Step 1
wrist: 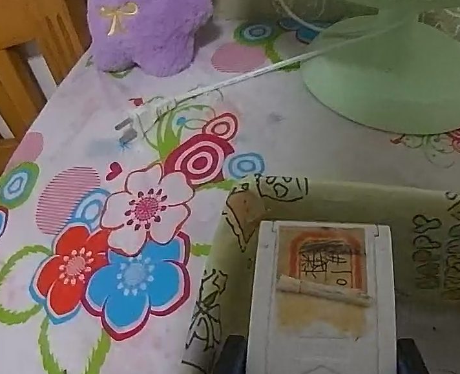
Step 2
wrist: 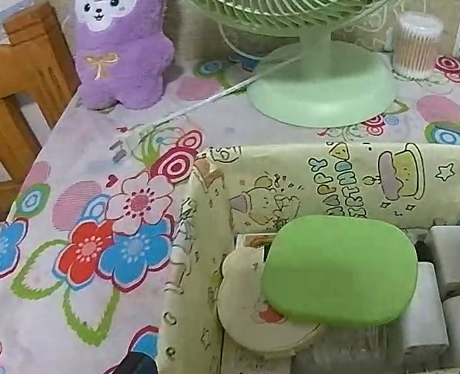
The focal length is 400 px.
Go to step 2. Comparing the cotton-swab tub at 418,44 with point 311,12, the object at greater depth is the cotton-swab tub at 418,44.
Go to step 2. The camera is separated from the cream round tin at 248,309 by 9 in.
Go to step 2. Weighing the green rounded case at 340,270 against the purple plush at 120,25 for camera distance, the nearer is the green rounded case.
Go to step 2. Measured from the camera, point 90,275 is 13 in away.
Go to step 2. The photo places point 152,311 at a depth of 12 in.
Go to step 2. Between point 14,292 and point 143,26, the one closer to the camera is point 14,292.
